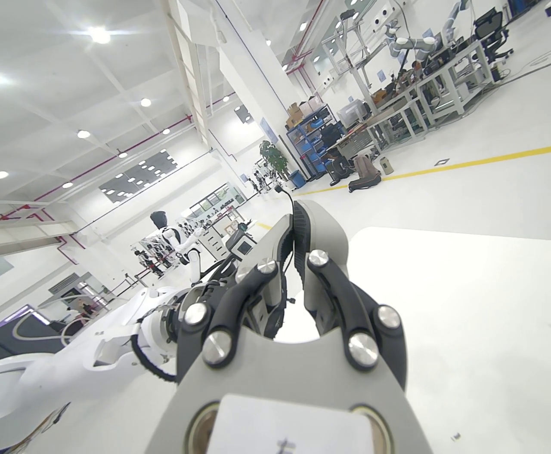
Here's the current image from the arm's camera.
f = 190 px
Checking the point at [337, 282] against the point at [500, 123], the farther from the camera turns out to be the point at [500, 123].
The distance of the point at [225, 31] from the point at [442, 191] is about 5.83 metres.
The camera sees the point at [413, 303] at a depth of 0.42 metres.
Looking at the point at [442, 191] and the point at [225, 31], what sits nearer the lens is the point at [442, 191].
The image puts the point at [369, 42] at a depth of 4.11 metres.
